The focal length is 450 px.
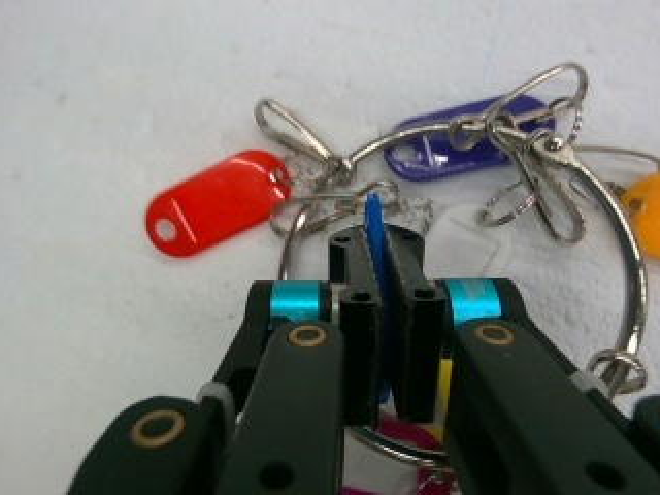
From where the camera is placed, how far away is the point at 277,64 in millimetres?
153

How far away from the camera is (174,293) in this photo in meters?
0.141

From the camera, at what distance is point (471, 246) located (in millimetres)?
126

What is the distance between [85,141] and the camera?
0.532 feet

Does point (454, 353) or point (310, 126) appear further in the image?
point (310, 126)

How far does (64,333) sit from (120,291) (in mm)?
23

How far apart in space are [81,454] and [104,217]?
76 millimetres

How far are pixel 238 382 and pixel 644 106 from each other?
0.431 feet

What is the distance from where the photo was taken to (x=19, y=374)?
14.6cm

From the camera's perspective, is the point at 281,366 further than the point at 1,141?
No

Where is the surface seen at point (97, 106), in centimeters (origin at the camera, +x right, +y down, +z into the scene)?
(-8.6, -5.3, 16.5)

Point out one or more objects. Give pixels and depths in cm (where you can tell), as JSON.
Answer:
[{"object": "purple tag", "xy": [450, 155], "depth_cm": 12.8}, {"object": "metal ring", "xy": [516, 139]}, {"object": "thin blue tag", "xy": [374, 219], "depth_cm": 10.6}, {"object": "red tag", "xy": [217, 201], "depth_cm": 13.6}, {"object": "white tag", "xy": [471, 242], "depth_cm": 12.6}]

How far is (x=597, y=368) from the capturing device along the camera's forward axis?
0.372 ft

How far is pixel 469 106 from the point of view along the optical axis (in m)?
0.133

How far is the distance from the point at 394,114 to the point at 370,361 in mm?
86

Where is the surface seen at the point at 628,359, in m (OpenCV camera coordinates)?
(0.073, 0.028, 0.110)

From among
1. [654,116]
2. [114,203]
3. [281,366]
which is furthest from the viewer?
[114,203]

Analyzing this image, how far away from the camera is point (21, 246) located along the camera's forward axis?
15.7 cm
